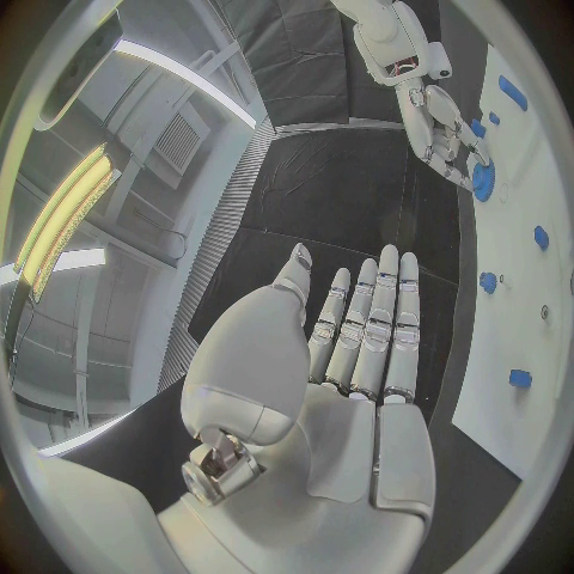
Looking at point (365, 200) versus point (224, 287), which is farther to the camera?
point (224, 287)

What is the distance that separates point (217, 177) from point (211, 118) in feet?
2.978

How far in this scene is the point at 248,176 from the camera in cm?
122.0

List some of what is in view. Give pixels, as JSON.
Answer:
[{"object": "gear", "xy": [482, 182]}]

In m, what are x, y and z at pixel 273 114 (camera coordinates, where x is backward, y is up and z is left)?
(-1.026, 1.143, 0.128)

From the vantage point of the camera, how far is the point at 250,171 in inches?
48.07

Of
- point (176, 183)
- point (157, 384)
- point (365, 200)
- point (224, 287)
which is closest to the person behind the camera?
point (365, 200)

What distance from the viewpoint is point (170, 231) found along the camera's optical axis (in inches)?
63.40

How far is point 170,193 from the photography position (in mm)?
1619

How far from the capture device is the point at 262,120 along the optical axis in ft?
4.789

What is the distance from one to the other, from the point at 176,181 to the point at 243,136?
92.5 cm

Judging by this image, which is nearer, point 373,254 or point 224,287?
point 373,254

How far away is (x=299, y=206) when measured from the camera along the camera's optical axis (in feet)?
2.899

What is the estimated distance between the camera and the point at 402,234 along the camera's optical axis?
1.942 ft

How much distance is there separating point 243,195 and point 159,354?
1.472 metres

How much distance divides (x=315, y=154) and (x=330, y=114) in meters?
0.329

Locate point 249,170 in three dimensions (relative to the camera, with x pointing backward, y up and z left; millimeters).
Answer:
(-1235, 824, 341)

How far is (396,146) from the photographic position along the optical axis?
701 mm
